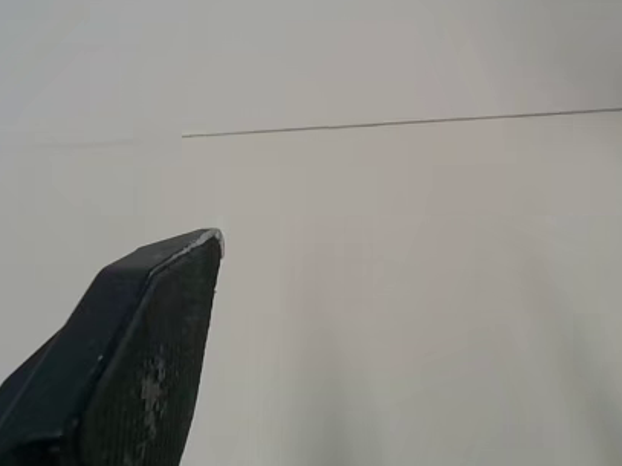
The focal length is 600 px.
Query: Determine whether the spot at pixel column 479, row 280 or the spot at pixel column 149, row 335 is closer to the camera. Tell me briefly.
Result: Should be the spot at pixel column 149, row 335.
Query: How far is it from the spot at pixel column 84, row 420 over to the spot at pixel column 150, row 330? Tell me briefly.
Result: I'd say 0.6 in.
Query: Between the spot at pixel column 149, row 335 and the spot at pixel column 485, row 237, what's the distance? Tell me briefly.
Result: My estimate is 7.0 in.
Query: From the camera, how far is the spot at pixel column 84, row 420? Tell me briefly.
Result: The spot at pixel column 84, row 420 sits about 2.4 in away.
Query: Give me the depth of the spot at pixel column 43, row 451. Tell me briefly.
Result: Close to 2.3 in.
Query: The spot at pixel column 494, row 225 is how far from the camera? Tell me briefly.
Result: That's 9.2 in.
